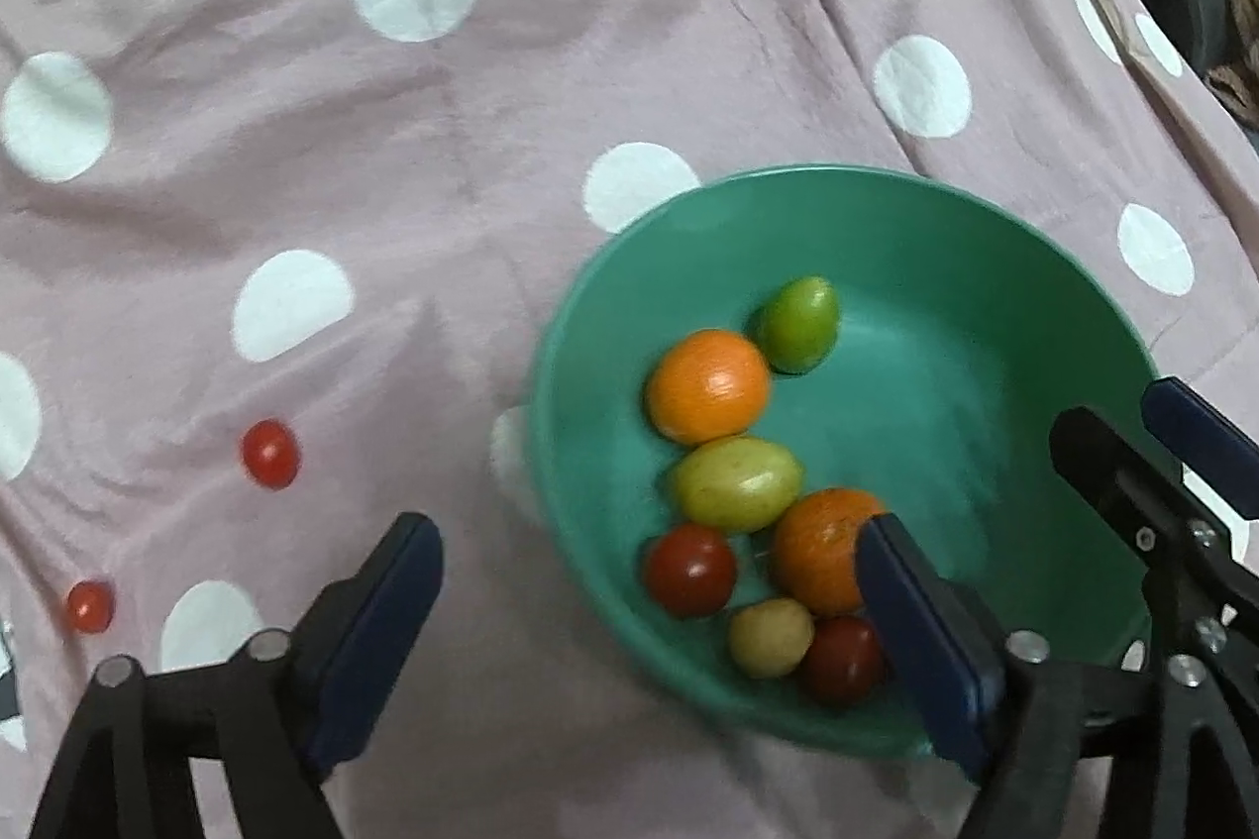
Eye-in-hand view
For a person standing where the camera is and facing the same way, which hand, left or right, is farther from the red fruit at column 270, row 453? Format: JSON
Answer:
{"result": "right"}
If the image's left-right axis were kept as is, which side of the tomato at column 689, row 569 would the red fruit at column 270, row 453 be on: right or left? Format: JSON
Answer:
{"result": "left"}
